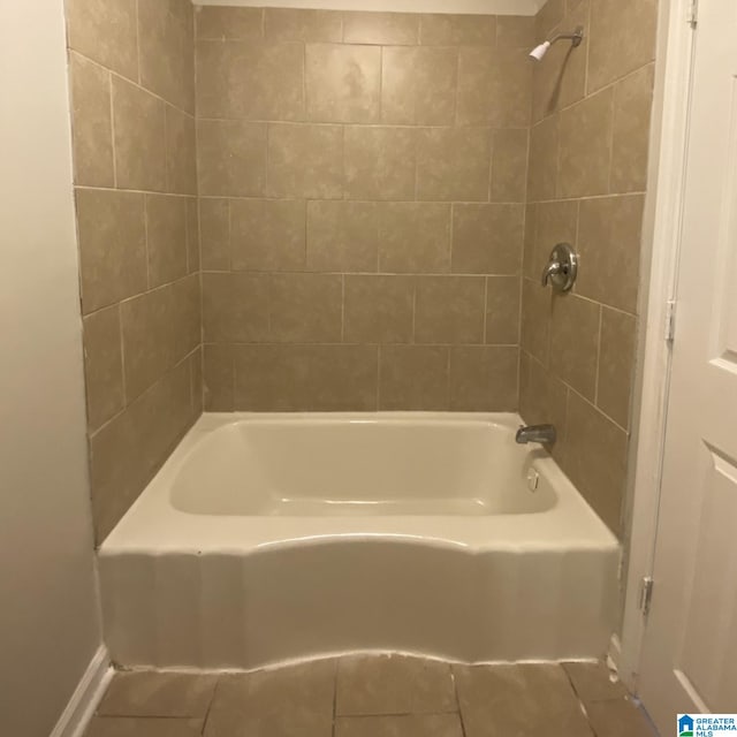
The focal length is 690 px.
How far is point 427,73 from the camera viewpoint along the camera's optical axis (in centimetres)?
263

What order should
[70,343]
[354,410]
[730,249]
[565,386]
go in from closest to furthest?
1. [730,249]
2. [70,343]
3. [565,386]
4. [354,410]

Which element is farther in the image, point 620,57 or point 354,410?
point 354,410

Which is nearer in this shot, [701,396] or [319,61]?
[701,396]

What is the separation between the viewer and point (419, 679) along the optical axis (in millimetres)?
1823

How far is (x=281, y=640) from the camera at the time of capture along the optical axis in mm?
1874

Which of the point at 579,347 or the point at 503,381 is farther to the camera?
the point at 503,381

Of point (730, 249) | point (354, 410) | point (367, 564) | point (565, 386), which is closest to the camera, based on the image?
point (730, 249)

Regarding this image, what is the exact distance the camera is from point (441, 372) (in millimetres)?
2869

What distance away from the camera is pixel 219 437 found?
2668 mm

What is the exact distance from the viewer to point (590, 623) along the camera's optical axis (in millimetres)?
1886

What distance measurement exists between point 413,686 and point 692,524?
816 millimetres

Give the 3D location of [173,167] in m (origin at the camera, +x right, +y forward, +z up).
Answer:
(-0.67, 2.36, 0.69)

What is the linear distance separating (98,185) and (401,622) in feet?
4.55

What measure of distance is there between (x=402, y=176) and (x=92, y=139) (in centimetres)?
131

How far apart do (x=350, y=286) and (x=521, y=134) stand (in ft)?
2.91

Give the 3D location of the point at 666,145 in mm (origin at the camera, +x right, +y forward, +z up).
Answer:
(666, 1550, 498)

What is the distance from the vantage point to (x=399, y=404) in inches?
114

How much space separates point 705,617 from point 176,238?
194 centimetres

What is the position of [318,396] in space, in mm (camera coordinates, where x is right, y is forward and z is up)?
(-208, 2871, -117)

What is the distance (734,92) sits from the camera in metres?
1.32

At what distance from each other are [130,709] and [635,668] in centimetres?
127

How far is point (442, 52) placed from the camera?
2.62 meters
